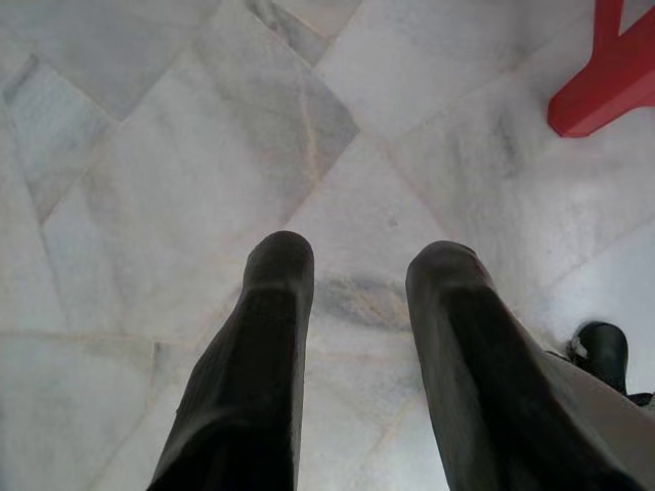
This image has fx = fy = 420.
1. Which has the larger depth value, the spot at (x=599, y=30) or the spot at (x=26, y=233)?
spot at (x=26, y=233)
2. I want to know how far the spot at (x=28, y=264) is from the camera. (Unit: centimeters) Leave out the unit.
69.8
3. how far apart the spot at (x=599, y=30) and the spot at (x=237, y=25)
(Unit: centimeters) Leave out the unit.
53.9
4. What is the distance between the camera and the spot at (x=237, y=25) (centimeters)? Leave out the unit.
69.7
